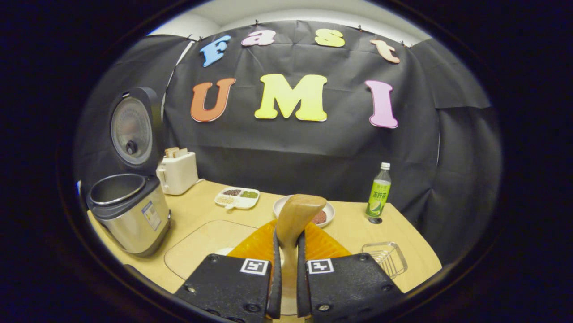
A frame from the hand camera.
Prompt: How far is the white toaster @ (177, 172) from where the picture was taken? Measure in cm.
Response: 45.2

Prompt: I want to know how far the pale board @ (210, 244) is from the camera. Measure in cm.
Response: 26.2

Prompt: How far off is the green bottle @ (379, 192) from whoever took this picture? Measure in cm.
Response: 38.5

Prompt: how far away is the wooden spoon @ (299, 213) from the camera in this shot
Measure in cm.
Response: 9.7

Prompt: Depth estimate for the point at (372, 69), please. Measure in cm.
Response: 53.5

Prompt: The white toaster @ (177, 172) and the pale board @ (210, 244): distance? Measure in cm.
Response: 35.8

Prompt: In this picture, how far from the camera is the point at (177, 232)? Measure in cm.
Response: 26.3

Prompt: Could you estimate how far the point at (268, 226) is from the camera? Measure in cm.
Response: 12.1

